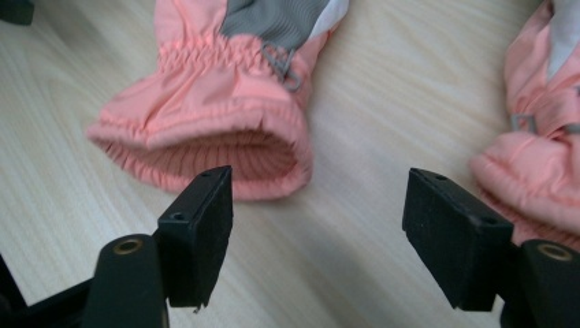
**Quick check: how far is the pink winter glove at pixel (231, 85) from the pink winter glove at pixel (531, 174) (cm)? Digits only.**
12.2

